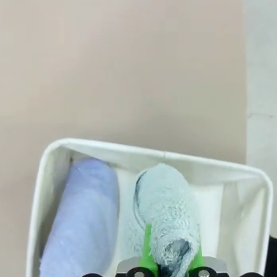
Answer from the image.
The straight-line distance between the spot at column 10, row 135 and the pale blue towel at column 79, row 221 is 0.213 meters.
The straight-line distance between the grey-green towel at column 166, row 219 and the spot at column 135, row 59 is 0.404 meters.
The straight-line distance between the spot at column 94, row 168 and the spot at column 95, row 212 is 0.072 meters.
